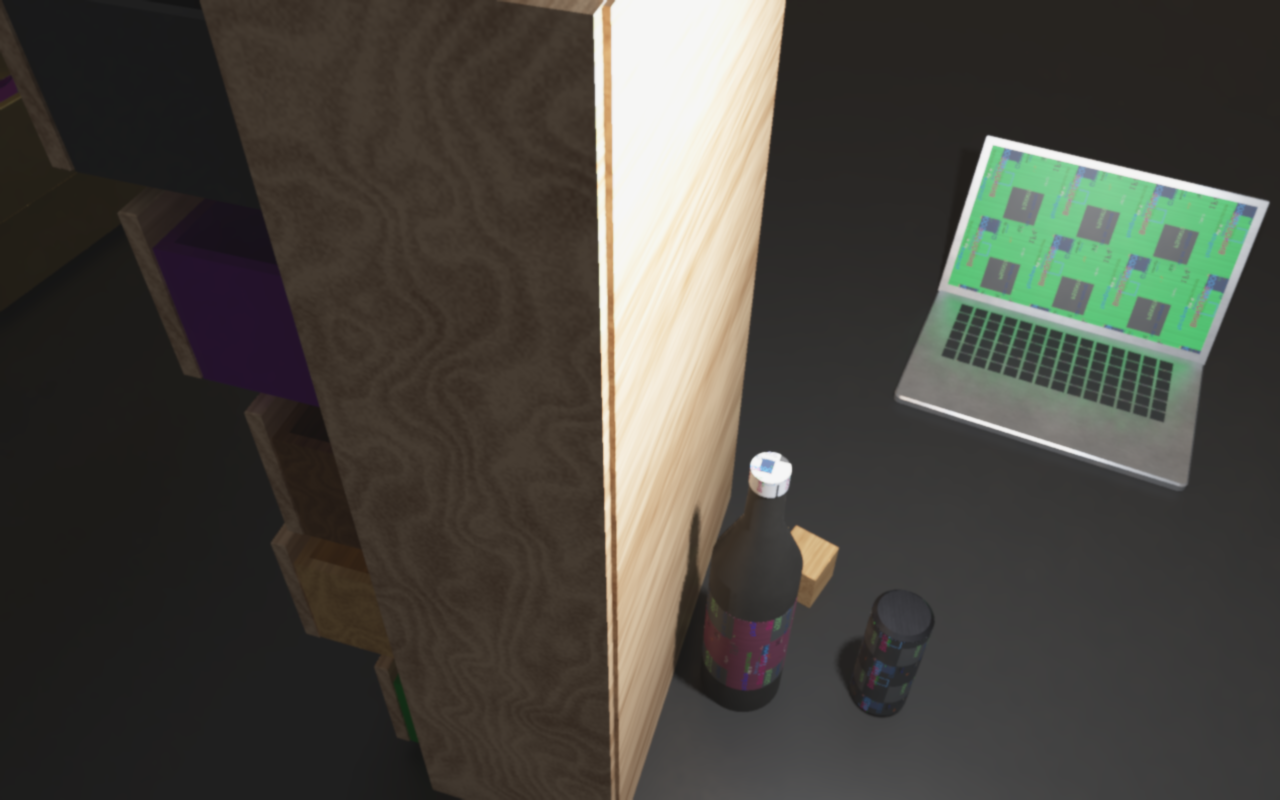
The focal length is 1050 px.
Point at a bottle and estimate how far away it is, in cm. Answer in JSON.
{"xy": [752, 595], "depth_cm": 84.2}
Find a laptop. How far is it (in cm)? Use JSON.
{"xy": [1082, 308], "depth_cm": 133.5}
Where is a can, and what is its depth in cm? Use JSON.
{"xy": [891, 651], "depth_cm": 89.3}
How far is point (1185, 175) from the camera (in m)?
1.615
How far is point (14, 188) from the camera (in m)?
1.255
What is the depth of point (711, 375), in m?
0.814
